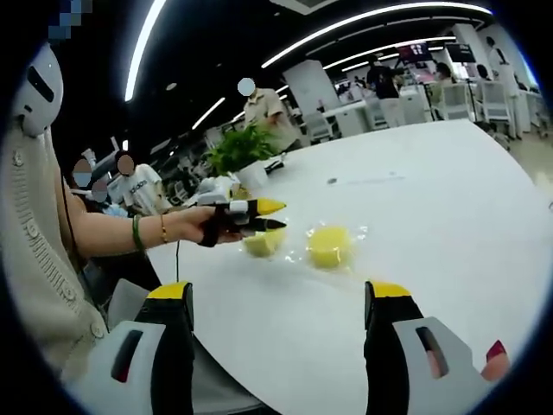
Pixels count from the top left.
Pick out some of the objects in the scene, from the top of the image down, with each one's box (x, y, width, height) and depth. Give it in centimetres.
white office chair: [365, 97, 23, 34]; 243.5 cm
white office chair: [303, 112, 34, 31]; 323.4 cm
green potted plant: [207, 124, 70, 64]; 80.2 cm
white office chair: [175, 181, 13, 21]; 520.9 cm
green bracelet: [132, 214, 13, 38]; 26.6 cm
yellow sponge: [308, 227, 45, 41]; 30.7 cm
yellow sponge: [243, 228, 42, 29]; 42.2 cm

